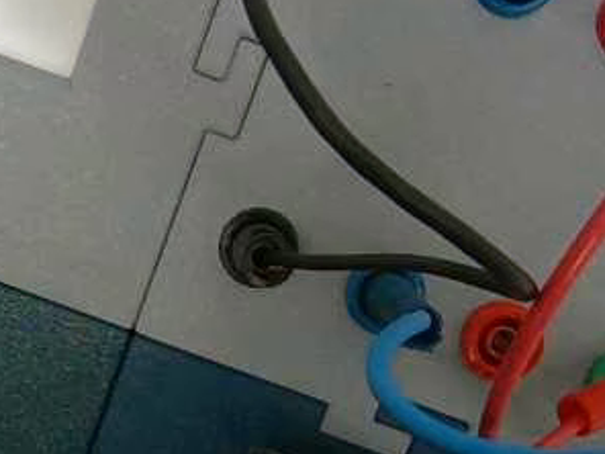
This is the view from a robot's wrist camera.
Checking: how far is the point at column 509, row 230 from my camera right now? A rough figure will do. about 0.15 meters
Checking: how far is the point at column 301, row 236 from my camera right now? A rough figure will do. about 0.15 meters
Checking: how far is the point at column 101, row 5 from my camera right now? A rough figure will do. about 0.15 meters
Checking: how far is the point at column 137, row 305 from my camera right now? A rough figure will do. about 0.15 meters
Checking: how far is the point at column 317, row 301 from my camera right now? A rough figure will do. about 0.15 meters
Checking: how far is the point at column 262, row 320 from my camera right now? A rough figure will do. about 0.15 meters
